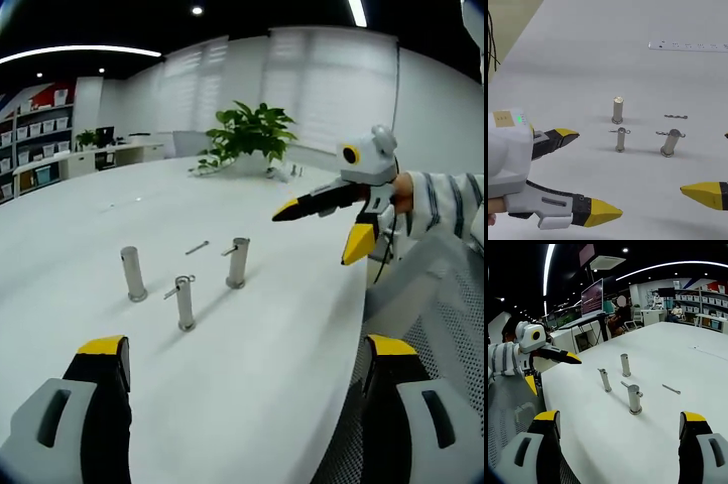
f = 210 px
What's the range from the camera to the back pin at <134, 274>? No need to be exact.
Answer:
215 mm
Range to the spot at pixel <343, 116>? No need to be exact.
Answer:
1939 mm
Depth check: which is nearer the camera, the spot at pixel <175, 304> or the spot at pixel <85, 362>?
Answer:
the spot at pixel <85, 362>
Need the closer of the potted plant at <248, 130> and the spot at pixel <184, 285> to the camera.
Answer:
the spot at pixel <184, 285>
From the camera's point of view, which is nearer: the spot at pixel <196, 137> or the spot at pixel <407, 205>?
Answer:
the spot at pixel <407, 205>
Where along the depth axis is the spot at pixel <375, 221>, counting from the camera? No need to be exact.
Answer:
189 mm
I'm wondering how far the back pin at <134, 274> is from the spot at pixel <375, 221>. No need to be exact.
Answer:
265 mm
